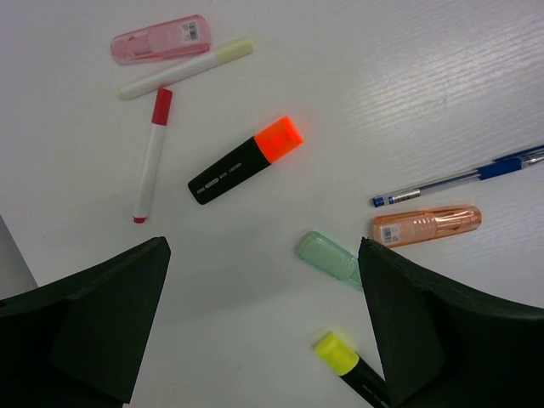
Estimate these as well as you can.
For the pink highlighter at x=162, y=38, is its width over 60 millimeters? -> No
Depth of the orange-capped black highlighter at x=247, y=162 from the viewer? (in millimeters) Reply in plain English. -> Judging by eye, the orange-capped black highlighter at x=247, y=162 is 273 millimeters from the camera.
Give me the depth of the yellow-black highlighter at x=353, y=366. (in millimeters) Reply in plain English. -> Measured from the camera, the yellow-black highlighter at x=353, y=366 is 299 millimeters away.
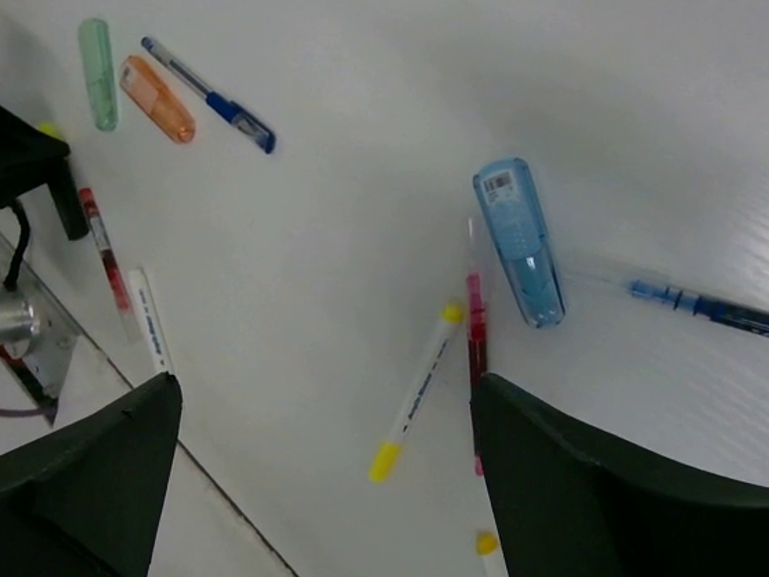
Depth of the blue highlighter from the viewer? (in millimeters) Reply in plain English. -> Judging by eye, the blue highlighter is 264 millimeters from the camera.
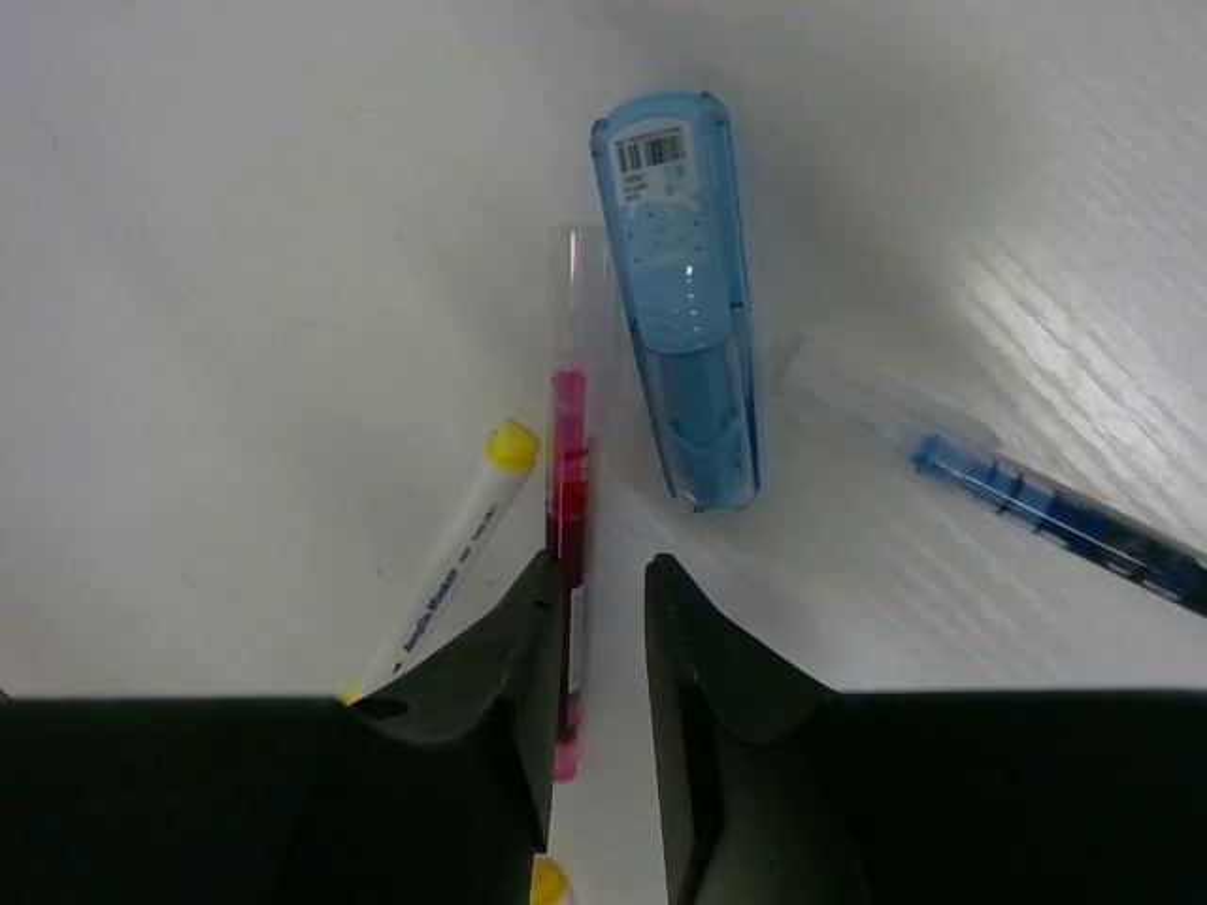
Depth of the red pen at x=566, y=453 from the viewer? (in millimeters) Reply in plain English. -> Judging by eye, the red pen at x=566, y=453 is 171 millimeters from the camera.
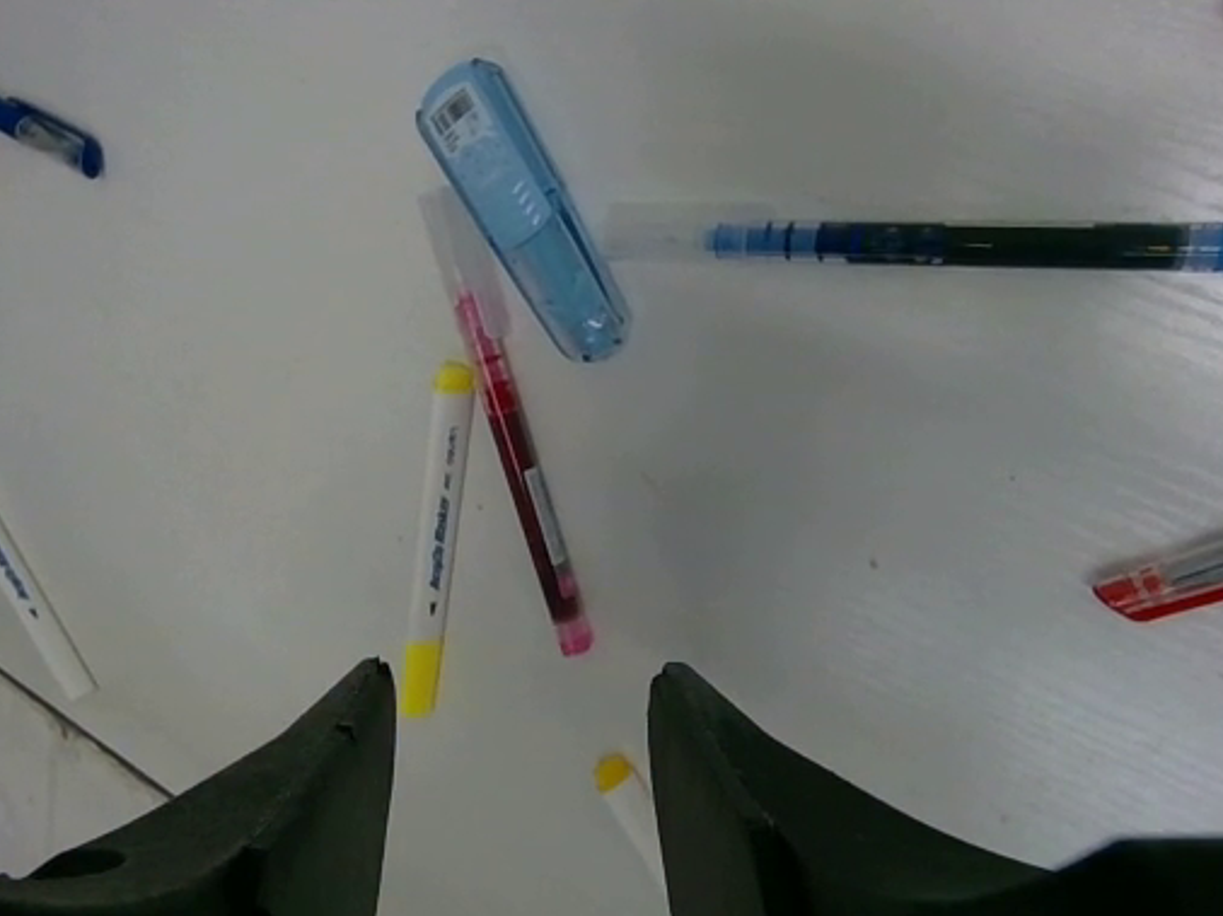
Depth of the dark red pen at x=523, y=470 from the viewer? (in millimeters) Reply in plain English. -> Judging by eye, the dark red pen at x=523, y=470 is 280 millimeters from the camera.
